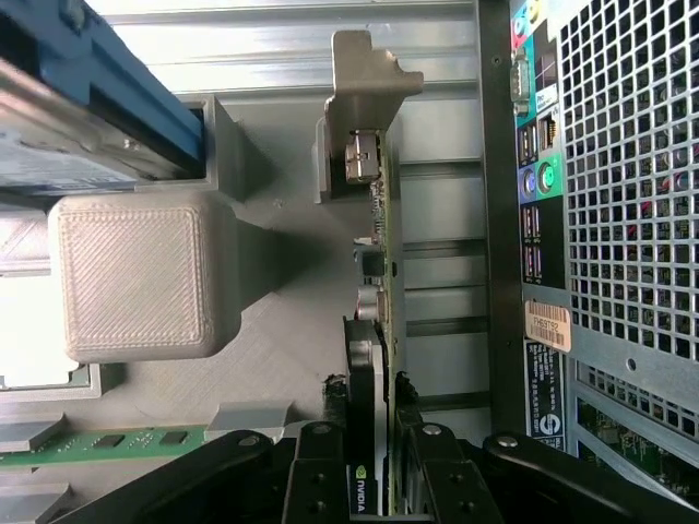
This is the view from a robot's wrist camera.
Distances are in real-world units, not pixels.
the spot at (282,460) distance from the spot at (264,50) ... 7.5 inches
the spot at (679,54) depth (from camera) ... 4.3 inches
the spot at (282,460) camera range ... 3.9 inches
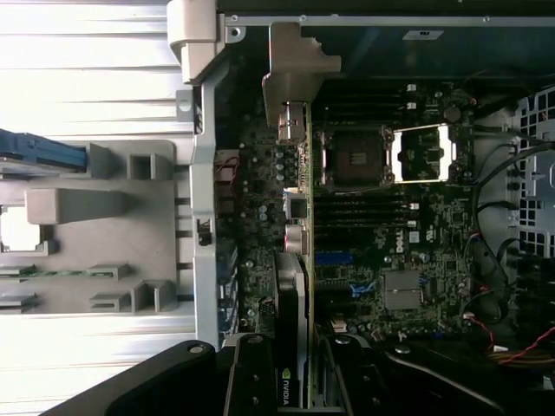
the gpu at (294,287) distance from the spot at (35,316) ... 16.7 inches
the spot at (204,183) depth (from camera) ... 9.8 inches
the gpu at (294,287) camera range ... 5.3 inches
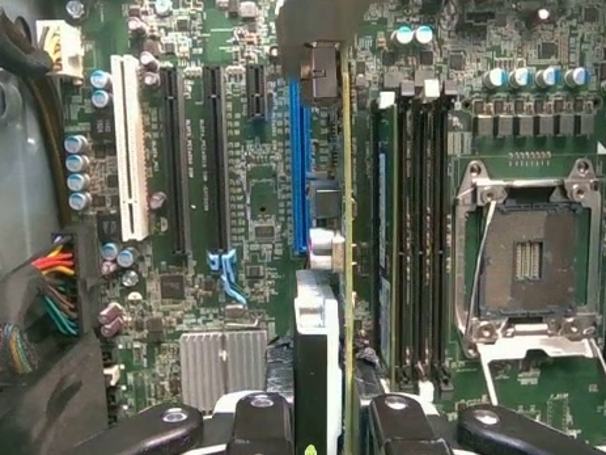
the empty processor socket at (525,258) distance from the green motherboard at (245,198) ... 5.8 inches
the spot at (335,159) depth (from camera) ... 10.0 inches
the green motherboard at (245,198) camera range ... 10.1 inches
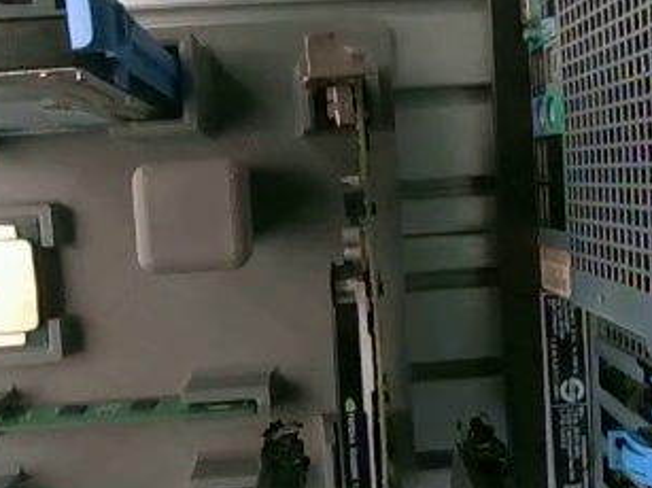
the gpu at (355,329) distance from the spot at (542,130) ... 4.5 inches
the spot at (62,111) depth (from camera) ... 10.9 inches
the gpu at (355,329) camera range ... 11.2 inches
